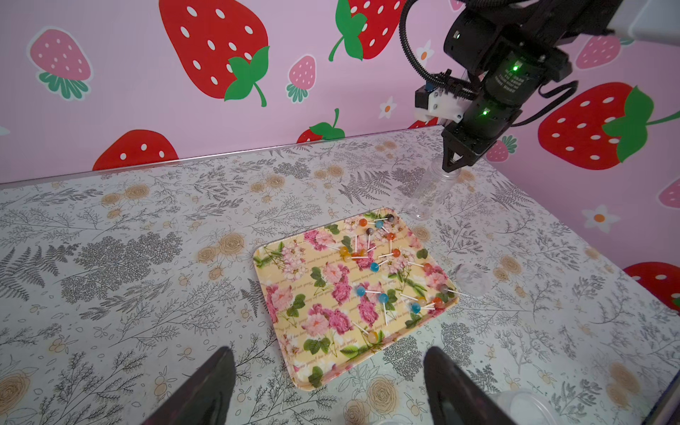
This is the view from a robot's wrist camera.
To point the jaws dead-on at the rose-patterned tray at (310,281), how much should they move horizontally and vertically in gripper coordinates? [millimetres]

Move 34 mm left and 166 mm down.

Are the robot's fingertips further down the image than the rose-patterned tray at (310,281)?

Yes.

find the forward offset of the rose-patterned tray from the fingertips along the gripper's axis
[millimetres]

Approximately 237 mm.

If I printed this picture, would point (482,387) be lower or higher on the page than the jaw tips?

In the picture, point (482,387) appears lower than the jaw tips.

